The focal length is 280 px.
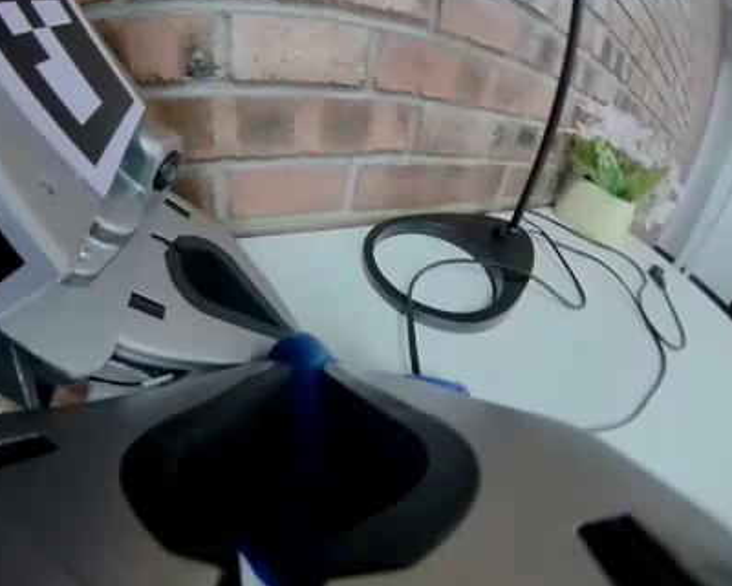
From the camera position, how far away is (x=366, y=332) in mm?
196

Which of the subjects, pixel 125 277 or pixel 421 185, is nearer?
pixel 125 277

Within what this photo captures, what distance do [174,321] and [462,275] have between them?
0.241 m

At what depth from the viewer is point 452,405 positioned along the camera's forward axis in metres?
0.081

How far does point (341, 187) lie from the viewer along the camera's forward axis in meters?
0.249

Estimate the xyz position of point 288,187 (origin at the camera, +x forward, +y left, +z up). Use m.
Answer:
(0.223, 0.068, 0.092)

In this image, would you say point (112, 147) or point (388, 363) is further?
point (388, 363)

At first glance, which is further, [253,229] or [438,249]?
[438,249]

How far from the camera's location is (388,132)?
228mm

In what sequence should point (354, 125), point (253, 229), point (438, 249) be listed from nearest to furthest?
point (354, 125), point (253, 229), point (438, 249)

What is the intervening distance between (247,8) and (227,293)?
0.616ft

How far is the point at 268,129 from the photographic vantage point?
17.7cm

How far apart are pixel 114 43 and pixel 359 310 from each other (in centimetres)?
25.9

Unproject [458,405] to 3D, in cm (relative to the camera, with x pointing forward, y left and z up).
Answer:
(8.0, -2.7, -3.2)

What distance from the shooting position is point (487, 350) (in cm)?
20.7

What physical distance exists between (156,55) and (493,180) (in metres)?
0.394

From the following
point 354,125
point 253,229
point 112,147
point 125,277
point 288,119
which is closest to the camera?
point 112,147

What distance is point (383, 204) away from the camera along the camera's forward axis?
0.287 meters

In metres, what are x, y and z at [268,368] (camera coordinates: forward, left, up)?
(0.104, 0.037, -0.031)

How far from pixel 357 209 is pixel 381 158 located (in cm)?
5.9

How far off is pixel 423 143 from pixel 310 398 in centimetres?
25.3

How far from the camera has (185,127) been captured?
146 mm

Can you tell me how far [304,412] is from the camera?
0.111 m
